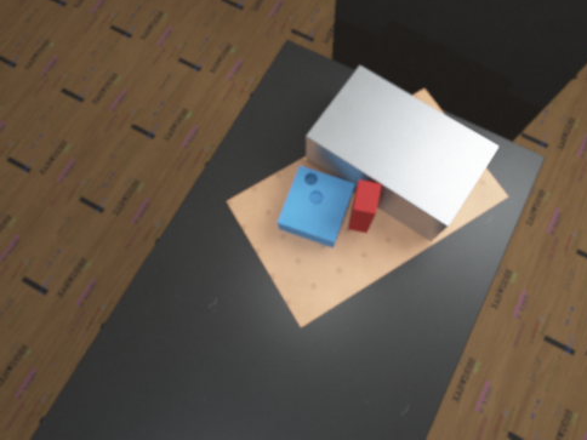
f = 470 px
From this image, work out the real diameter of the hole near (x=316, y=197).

2.3 cm

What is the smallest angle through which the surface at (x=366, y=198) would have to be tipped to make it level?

0°

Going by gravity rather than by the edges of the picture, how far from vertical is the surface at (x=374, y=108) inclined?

90°

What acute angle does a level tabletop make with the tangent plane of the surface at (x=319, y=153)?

90°

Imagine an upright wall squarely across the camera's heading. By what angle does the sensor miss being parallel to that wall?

74°

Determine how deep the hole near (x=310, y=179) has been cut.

2.1 cm

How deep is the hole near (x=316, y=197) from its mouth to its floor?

0.9 cm

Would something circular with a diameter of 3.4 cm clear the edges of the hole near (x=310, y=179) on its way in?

No

